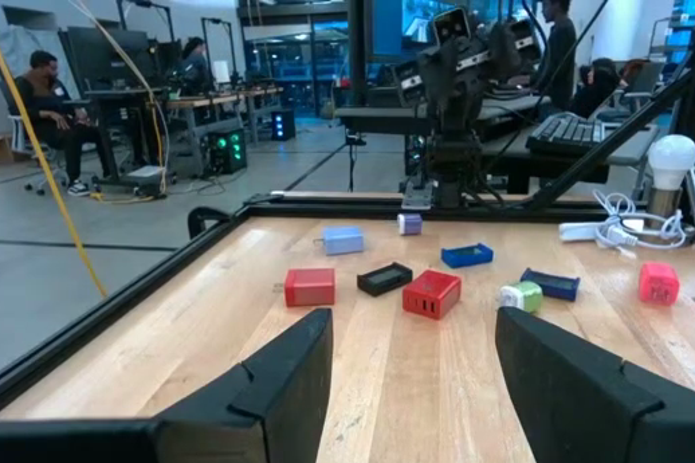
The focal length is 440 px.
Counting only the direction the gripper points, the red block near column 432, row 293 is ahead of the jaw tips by 320mm.
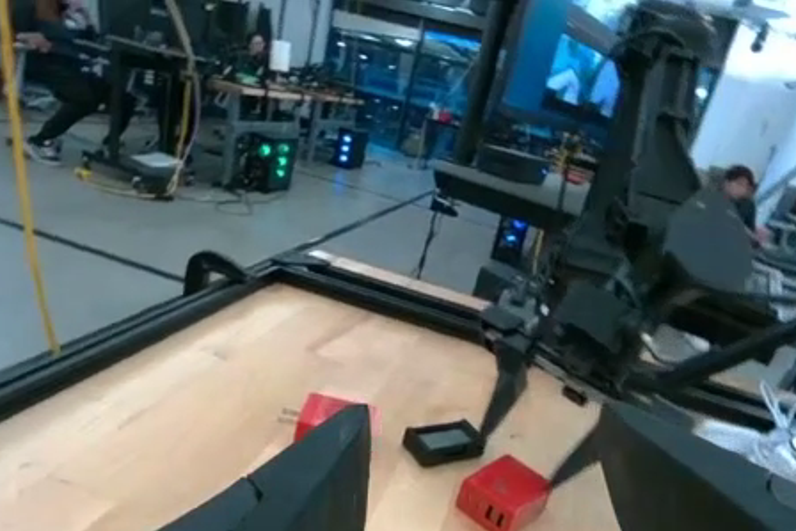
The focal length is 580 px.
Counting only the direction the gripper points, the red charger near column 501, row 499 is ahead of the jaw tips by 230mm.
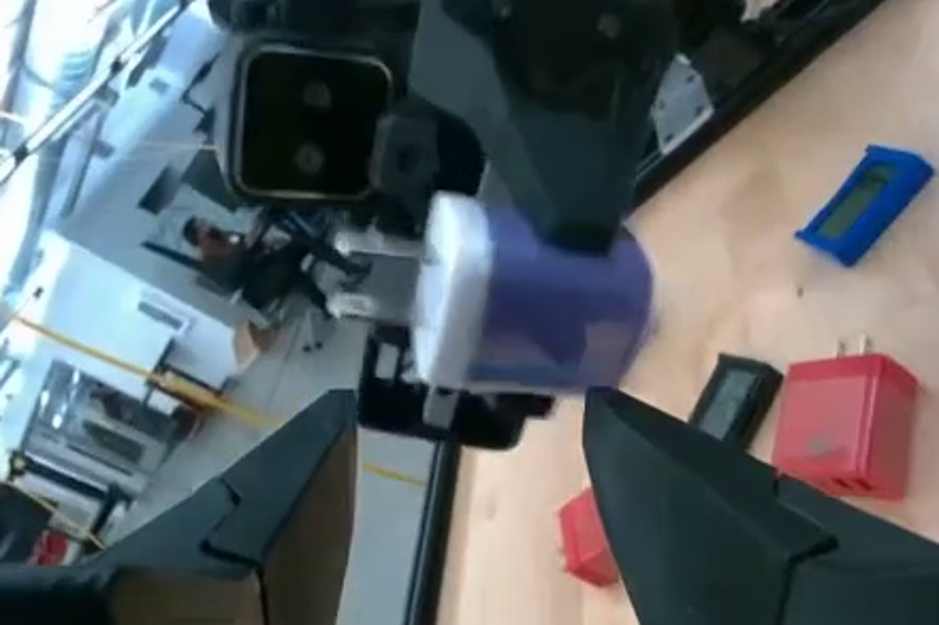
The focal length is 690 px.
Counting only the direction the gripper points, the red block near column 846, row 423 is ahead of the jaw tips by 156mm.
